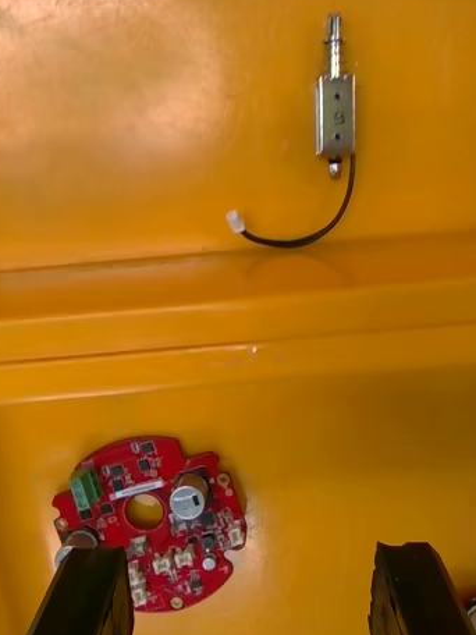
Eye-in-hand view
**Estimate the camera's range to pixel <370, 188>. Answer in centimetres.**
I'd estimate 23.0 centimetres.

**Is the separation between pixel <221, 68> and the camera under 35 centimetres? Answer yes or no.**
yes

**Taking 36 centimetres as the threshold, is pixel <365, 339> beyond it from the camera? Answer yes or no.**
no

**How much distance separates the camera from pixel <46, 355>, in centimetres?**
Roughly 18.6 centimetres.

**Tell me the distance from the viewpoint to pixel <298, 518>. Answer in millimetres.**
Around 277 millimetres.

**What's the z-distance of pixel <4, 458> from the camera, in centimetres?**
Its depth is about 27.1 centimetres.

